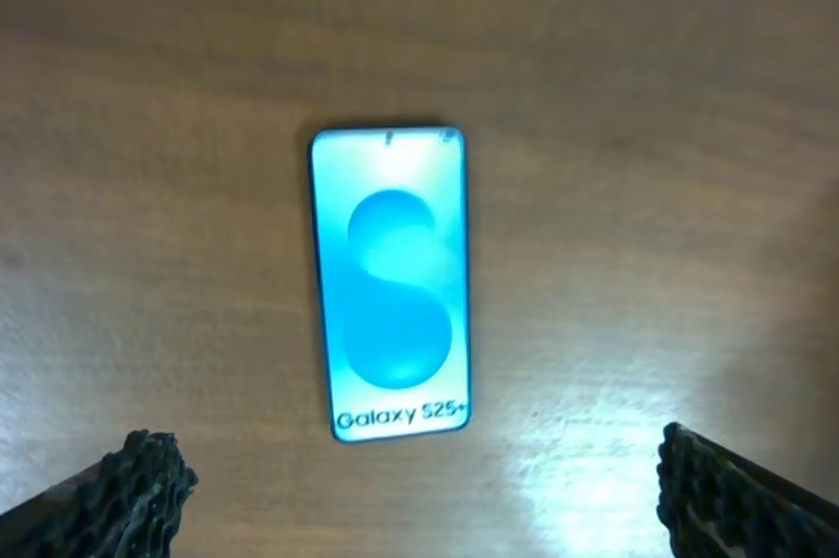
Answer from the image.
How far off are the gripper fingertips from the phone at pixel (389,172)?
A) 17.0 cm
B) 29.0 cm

A

